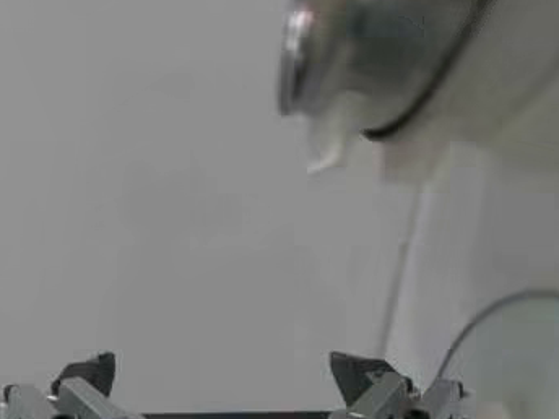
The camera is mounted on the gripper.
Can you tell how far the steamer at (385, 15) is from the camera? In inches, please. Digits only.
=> 11.5
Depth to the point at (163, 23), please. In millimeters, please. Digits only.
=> 644
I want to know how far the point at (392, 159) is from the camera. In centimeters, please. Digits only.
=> 39.8
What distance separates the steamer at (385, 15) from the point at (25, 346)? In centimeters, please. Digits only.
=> 55.3
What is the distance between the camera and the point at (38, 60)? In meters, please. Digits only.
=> 0.615
